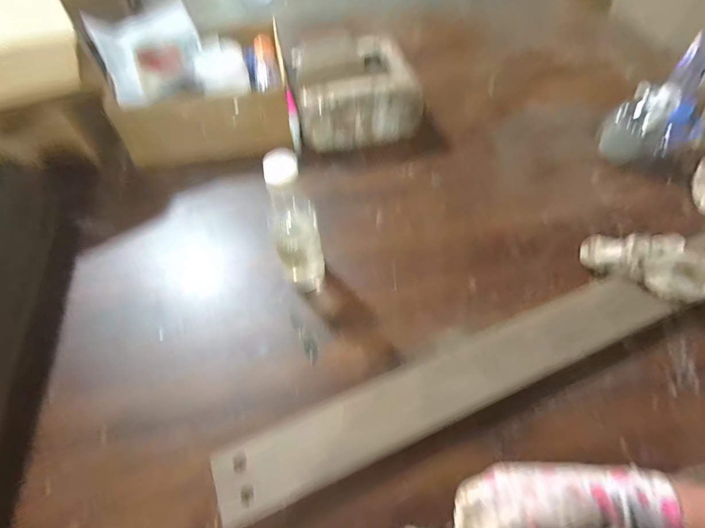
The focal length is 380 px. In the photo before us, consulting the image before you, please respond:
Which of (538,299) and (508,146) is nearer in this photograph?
(538,299)

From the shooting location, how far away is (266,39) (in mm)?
742

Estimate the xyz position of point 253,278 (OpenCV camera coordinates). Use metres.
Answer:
(-0.152, 0.022, 0.585)

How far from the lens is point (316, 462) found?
431 millimetres

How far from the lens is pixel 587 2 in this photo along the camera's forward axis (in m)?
1.15

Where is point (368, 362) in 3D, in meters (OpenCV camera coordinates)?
(0.021, 0.132, 0.513)

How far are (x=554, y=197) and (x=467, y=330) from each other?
0.33 metres

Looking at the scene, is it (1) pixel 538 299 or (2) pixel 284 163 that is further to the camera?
(1) pixel 538 299

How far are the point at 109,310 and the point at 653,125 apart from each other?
3.018 feet

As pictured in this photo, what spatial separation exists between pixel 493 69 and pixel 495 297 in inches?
23.44

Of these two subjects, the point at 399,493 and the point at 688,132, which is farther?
the point at 688,132

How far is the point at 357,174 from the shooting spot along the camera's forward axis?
71.3 cm

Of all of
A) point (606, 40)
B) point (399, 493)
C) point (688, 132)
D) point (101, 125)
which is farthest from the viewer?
point (606, 40)

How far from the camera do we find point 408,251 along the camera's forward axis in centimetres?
60.9

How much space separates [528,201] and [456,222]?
0.478 ft

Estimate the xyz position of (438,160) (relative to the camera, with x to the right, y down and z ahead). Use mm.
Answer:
(164, -198, 729)

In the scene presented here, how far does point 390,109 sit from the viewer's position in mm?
700

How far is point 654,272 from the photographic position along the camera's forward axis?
51.8 centimetres

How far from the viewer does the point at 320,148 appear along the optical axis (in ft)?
2.37

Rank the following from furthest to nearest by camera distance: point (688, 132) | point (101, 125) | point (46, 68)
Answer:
point (688, 132) > point (101, 125) > point (46, 68)

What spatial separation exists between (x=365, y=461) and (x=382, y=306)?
205 mm

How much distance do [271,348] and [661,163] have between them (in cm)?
77.1

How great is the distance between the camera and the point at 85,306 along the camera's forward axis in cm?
54.9
